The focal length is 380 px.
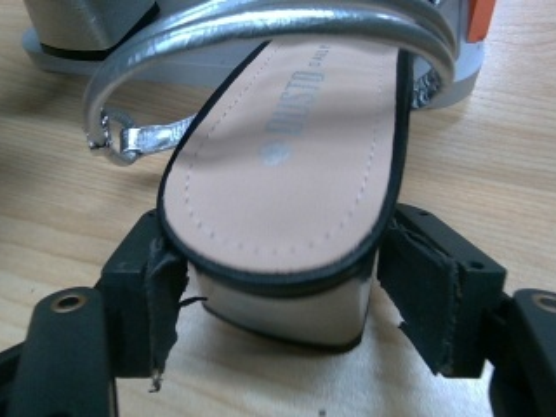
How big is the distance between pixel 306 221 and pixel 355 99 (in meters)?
0.035

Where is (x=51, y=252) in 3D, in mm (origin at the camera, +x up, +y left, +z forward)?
(-17, 86, 137)

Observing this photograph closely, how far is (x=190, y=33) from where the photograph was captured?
61 mm

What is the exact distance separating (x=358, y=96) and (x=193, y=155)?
4.0cm

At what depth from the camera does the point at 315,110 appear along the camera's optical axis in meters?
0.086

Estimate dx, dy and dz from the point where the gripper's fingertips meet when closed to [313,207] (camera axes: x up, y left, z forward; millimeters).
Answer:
(6, -6, -42)

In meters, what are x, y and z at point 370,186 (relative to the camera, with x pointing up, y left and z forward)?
(0.004, -0.018, 0.073)

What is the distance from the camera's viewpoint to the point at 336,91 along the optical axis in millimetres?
90

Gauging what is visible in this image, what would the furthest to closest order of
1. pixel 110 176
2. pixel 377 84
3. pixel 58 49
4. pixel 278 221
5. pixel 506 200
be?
1. pixel 58 49
2. pixel 110 176
3. pixel 506 200
4. pixel 377 84
5. pixel 278 221

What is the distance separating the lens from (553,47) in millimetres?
175

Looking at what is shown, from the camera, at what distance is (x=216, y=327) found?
0.117 metres

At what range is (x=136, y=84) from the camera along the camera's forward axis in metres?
0.189

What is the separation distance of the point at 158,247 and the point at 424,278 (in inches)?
2.04

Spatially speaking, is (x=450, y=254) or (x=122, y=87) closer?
(x=450, y=254)

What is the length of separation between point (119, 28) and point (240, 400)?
0.176 meters

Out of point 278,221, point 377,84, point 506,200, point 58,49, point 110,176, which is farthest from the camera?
point 58,49

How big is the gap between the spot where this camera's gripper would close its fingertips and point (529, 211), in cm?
8.5

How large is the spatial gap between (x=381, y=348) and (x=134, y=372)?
0.234ft

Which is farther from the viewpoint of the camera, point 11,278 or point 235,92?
point 11,278

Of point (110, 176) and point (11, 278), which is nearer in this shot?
point (11, 278)

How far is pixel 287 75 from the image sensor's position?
0.314 ft

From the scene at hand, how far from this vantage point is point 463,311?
0.068m

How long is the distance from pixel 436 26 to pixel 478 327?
5.9cm

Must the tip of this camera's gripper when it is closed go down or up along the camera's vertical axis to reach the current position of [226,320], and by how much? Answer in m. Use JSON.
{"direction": "down", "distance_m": 0.028}

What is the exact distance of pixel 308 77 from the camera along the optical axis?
0.094 meters

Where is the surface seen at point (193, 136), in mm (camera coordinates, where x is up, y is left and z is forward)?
(16, 19, 84)

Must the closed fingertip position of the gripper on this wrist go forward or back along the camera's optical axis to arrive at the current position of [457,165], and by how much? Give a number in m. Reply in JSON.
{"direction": "forward", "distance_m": 0.031}
